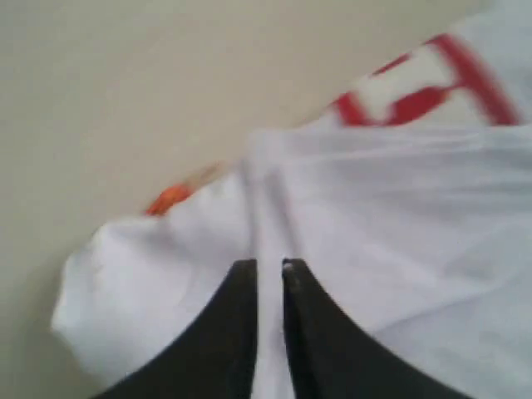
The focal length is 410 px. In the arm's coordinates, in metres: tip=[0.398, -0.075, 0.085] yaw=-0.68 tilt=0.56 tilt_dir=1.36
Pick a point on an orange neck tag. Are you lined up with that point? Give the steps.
Orange neck tag: pixel (170, 199)
Going straight down, the gripper lands at: (320, 265)
Error right in the picture ≈ -0.096 m
Error up in the picture ≈ 0.038 m
Picture right, in the arm's axes = (cos(yaw), sin(yaw)) = (cos(-0.68), sin(-0.68)) = (0.778, -0.629)
Picture up, in the arm's axes = (-sin(yaw), cos(yaw)) = (0.629, 0.778)
Move = error right * picture right + error up * picture up = -0.096 * (0.778, -0.629) + 0.038 * (0.629, 0.778) = (-0.051, 0.090) m
New position = tip + move = (0.398, -0.075) + (-0.051, 0.090) = (0.347, 0.015) m
Length of the move = sqrt((-0.051)^2 + 0.090^2) = 0.103 m
Lined up (within 0.02 m)? 0.103 >= 0.02, so no
